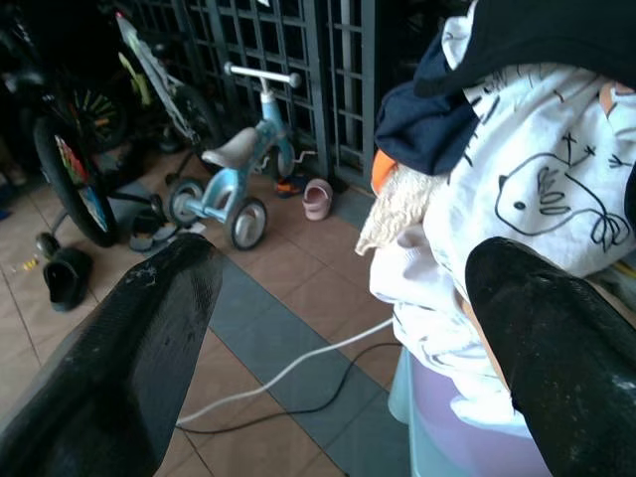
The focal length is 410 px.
Please report the distance between the lens and the surface at (521, 292). Report lengths in m. Number only. -> 0.08
The surface at (338, 85) closer than 3 m to the lens? Write 1 for yes and 0 for no. -> 1
The surface at (164, 431) — depth, in m? Number only. -> 0.07
Quick one: depth of the surface at (223, 21), in m? Number only. -> 1.55
closest to cam between the surface at (533, 205) and the surface at (225, 246)? -> surface at (533, 205)
